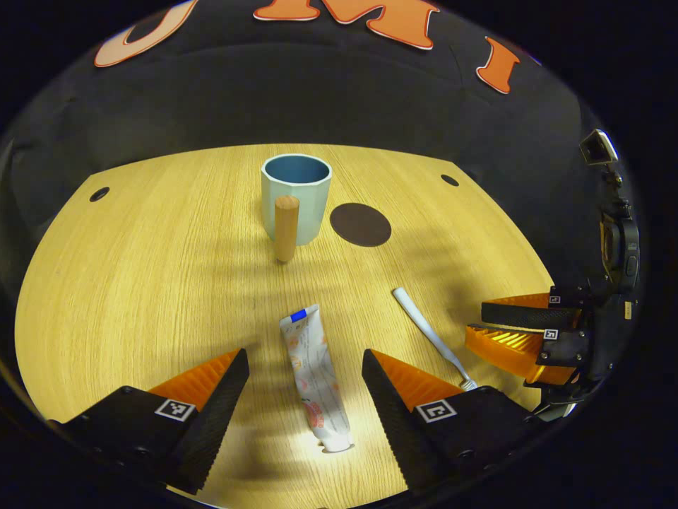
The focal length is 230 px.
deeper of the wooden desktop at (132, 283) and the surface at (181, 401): wooden desktop at (132, 283)
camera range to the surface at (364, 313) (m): 0.23
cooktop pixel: not in the image
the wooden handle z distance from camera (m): 0.19
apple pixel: not in frame
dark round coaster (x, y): (359, 224)
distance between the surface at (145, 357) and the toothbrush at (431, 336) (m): 0.30
